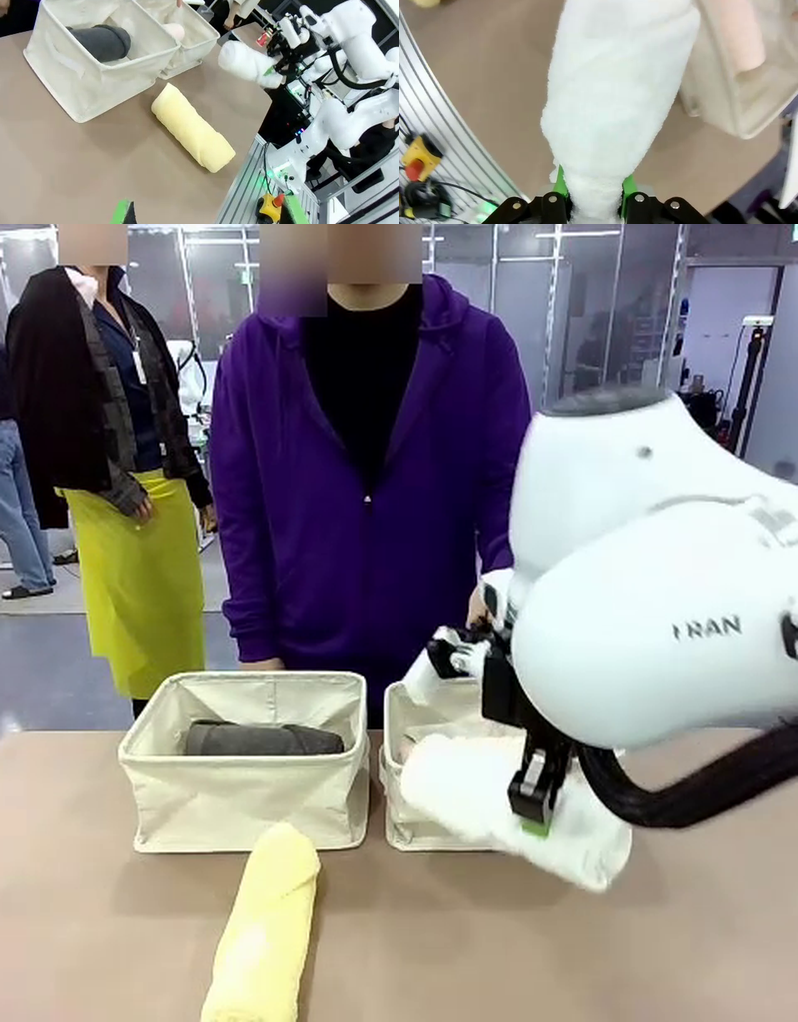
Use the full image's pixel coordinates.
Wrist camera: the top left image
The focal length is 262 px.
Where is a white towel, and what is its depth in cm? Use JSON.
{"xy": [243, 63], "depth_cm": 63.6}
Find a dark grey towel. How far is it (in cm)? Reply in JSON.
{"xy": [101, 40], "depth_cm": 50.7}
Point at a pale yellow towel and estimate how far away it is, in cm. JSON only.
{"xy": [191, 128], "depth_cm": 56.0}
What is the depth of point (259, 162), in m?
1.072
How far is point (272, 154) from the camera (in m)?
1.107
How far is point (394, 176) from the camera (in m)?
2.362
